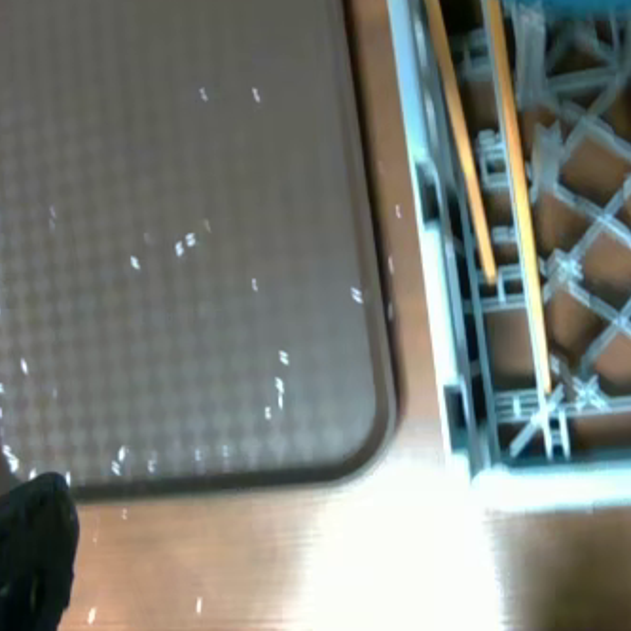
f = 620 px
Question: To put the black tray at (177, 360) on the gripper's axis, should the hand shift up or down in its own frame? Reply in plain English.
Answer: To aim directly at the black tray at (177, 360), the end effector must shift, in its own frame, down.

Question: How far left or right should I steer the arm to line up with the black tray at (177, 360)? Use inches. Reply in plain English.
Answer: The horizontal offset in the image from the tool tip to the black tray at (177, 360) is 4.9 inches left.

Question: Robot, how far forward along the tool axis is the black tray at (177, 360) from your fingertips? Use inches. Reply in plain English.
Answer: Along the tool axis, the black tray at (177, 360) sits beyond the tool tip by 10.6 inches.

